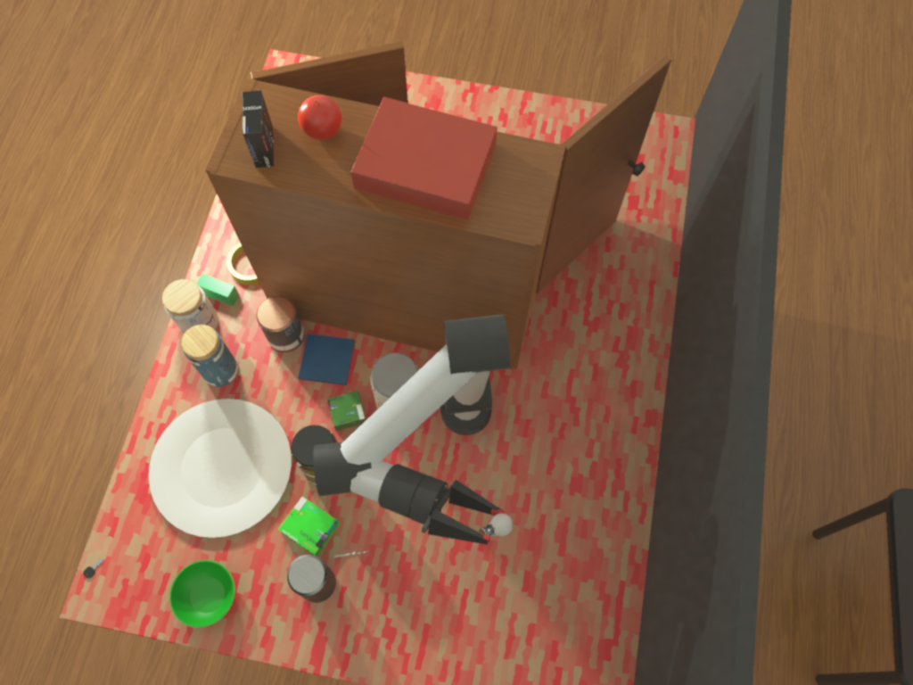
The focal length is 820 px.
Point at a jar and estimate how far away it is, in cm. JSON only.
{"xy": [209, 356], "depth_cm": 147.3}
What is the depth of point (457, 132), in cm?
119.0
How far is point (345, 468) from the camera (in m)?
1.167
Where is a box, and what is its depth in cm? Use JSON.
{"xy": [347, 410], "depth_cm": 155.3}
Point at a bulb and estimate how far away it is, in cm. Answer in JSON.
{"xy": [497, 525], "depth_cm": 113.2}
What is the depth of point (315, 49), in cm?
297.0
